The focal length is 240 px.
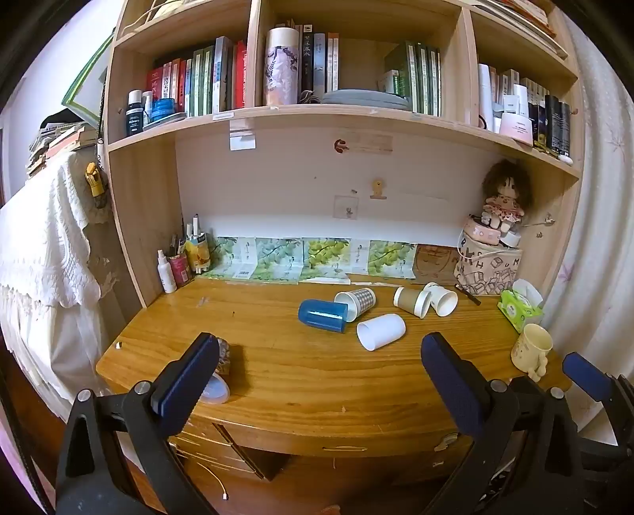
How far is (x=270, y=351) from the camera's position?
47.6 cm

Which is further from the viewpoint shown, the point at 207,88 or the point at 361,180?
the point at 361,180

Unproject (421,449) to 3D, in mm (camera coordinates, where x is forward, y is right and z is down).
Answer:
(356, 211, 373)

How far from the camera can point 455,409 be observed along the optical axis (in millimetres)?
68

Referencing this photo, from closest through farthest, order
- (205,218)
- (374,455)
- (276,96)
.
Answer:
(276,96) < (374,455) < (205,218)

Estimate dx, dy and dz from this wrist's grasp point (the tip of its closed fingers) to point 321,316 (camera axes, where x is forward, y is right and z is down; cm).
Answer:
(37.9, 0.9, 7.5)

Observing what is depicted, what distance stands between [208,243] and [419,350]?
2.388 feet

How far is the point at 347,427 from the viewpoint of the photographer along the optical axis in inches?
12.78

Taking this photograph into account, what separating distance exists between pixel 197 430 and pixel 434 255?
32.86 inches

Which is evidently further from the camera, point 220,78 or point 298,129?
point 298,129

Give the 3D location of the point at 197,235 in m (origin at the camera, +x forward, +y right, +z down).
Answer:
(0.696, -0.375, -0.092)

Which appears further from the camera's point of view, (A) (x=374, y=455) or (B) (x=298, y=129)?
(B) (x=298, y=129)

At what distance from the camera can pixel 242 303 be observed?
2.029 feet

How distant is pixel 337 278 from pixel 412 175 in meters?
0.384

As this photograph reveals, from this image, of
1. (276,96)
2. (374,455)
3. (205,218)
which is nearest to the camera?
(276,96)

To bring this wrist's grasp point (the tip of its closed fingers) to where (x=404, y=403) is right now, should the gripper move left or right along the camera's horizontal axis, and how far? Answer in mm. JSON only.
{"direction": "right", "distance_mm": 153}

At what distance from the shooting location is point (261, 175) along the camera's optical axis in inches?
26.56

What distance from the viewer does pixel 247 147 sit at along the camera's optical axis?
25.05 inches

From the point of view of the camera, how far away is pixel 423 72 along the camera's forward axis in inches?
14.84

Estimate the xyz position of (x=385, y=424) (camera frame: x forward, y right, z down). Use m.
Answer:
(0.324, 0.112, 0.260)

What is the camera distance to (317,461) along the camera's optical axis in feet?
2.578

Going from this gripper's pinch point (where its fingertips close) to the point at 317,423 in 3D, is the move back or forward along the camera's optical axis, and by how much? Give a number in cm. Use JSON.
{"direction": "forward", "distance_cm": 20.1}

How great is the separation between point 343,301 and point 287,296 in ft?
0.556

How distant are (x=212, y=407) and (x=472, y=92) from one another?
71.8 cm

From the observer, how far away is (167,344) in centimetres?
46.1

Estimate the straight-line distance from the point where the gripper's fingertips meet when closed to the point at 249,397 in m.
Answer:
0.333

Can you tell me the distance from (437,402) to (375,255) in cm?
49.9
